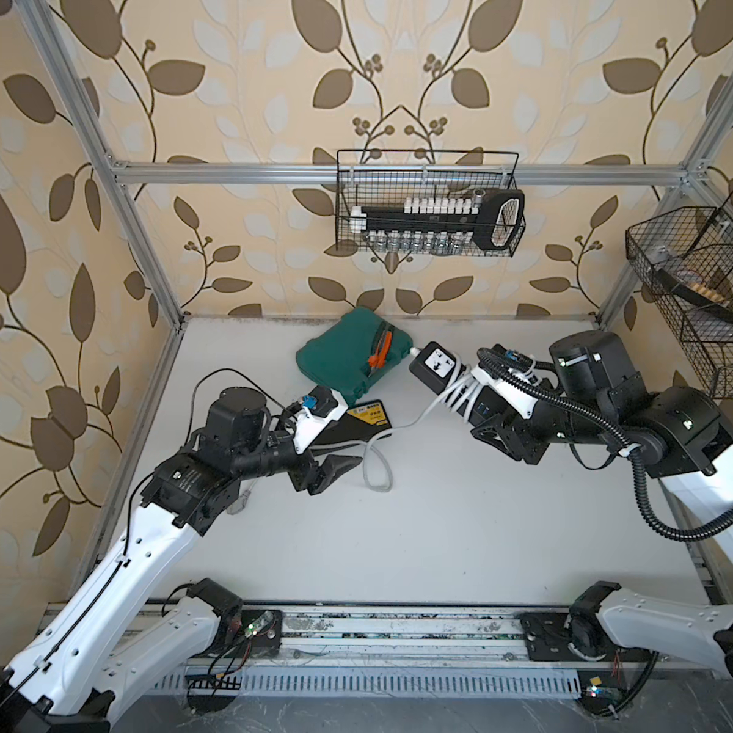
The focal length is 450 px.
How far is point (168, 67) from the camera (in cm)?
80.9
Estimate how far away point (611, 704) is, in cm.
69.8
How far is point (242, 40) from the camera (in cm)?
77.9
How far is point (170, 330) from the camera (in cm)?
127.4
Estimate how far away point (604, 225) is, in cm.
104.5
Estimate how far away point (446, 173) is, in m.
0.913
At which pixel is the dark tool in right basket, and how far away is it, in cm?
(705, 295), 76.0 cm
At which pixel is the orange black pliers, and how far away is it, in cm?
(376, 361), 106.8 cm
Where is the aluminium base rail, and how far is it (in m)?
(305, 652), 0.739 m
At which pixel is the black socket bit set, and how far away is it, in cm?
(491, 220), 85.0 cm
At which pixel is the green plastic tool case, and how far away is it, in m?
(362, 343), 1.086 m
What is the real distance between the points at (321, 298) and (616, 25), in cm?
81.3
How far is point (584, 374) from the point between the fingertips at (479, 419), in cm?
20.6
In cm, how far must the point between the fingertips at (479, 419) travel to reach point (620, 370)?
22.9
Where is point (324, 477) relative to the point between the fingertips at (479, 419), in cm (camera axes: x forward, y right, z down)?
-5.1, -22.2, 7.2
